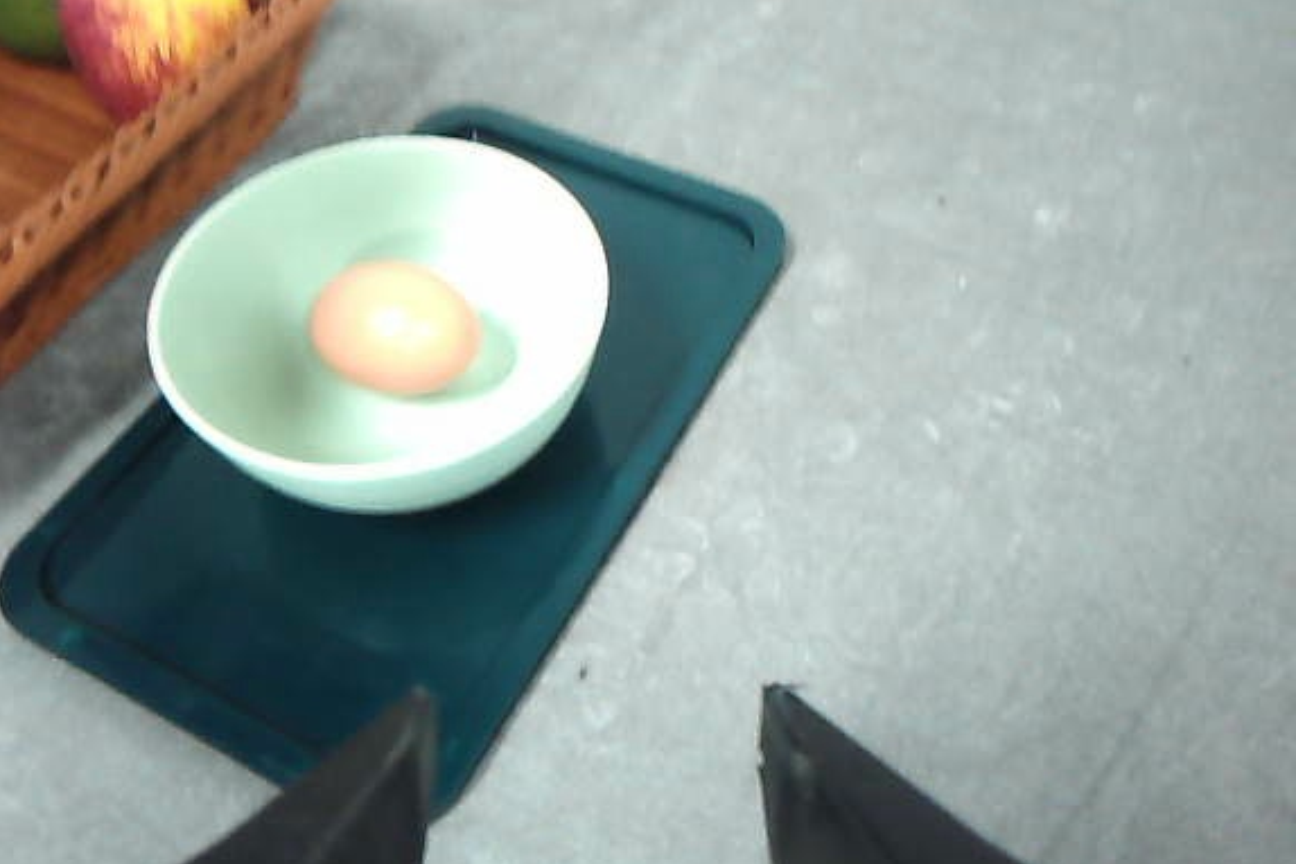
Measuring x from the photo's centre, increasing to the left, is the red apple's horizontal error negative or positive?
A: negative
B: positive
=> B
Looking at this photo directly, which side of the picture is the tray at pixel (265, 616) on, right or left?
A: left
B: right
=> A
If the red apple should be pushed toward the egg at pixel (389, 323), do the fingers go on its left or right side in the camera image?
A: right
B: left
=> B
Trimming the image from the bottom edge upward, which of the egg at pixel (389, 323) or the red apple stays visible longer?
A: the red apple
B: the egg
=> A
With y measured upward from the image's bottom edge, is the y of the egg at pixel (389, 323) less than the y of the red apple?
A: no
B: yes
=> B
